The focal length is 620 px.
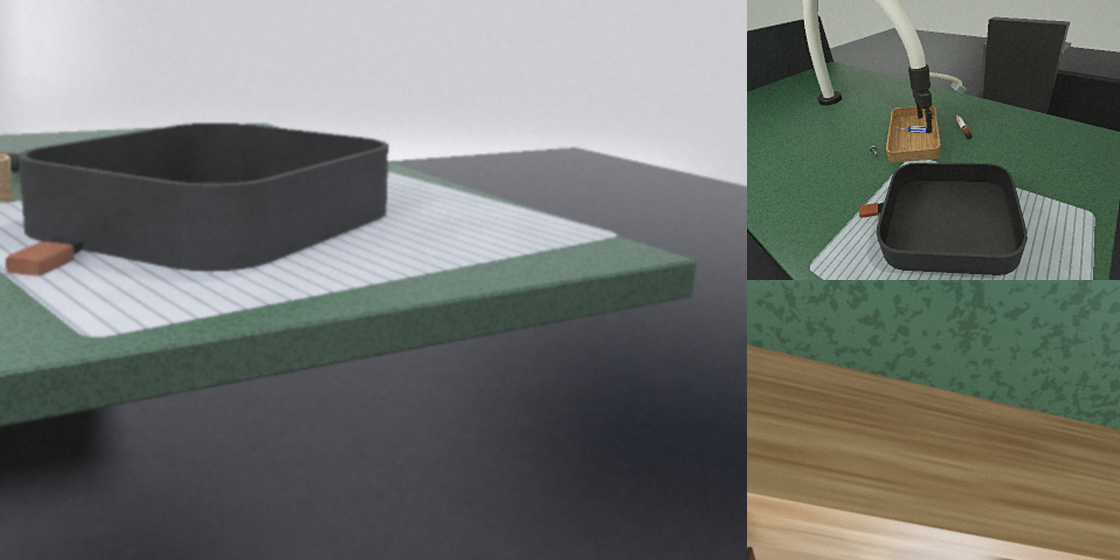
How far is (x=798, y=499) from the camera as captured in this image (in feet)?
0.29

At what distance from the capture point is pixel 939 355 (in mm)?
116

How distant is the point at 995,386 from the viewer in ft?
0.40

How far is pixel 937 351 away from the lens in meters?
0.12

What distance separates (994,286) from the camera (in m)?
0.11

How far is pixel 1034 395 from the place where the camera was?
0.12 metres
